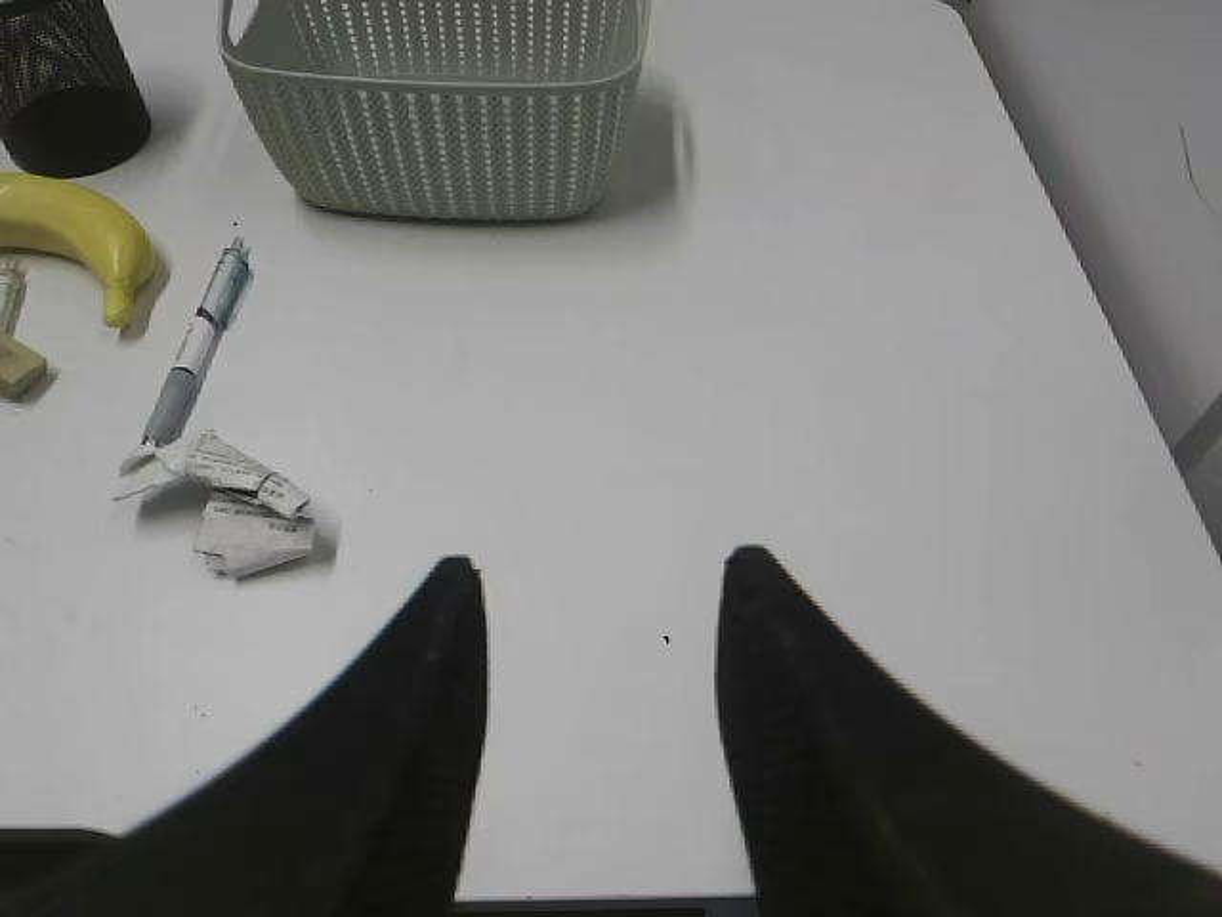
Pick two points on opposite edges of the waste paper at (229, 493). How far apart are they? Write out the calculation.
Real span ≈ 3.8 cm
Opposite edges: (194, 541), (254, 461)
Span in pixels = √((254 − 194)² + (541 − 461)²) = 100 px
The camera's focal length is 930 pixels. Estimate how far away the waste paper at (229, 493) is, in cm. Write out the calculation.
Distance from the camera = focal length × real span / span in pixels = 930 × 3.8 / 100 = 35.3 cm
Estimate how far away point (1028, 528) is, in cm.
39.1
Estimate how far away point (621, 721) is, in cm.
33.7
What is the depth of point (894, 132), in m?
0.561
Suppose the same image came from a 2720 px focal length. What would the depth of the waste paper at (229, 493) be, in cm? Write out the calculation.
Distance from the camera = focal length × real span / span in pixels = 2720 × 3.8 / 100 = 103.4 cm
